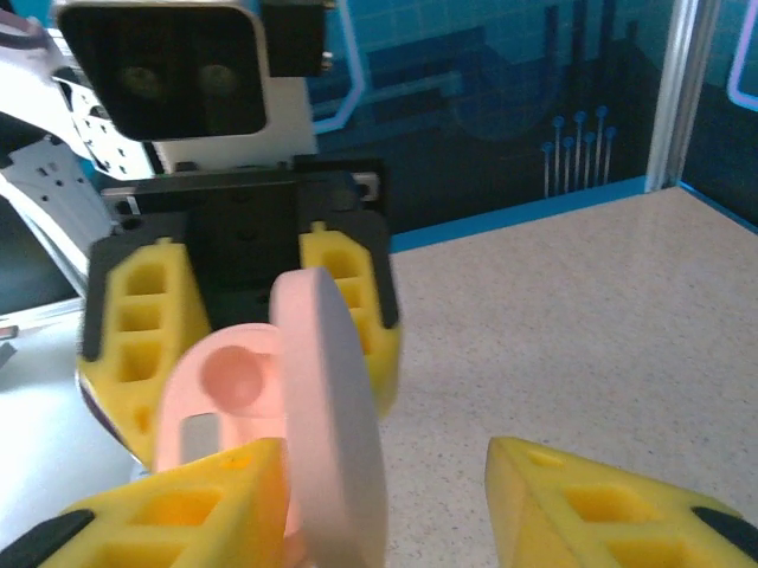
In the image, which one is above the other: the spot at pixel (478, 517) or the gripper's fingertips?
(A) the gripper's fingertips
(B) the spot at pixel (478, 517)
A

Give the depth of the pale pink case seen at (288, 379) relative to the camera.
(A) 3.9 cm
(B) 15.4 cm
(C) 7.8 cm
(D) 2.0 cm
C

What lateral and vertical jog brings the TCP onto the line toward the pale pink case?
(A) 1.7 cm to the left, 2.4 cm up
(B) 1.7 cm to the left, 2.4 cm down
A

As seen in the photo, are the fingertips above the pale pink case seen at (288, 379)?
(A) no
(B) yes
A

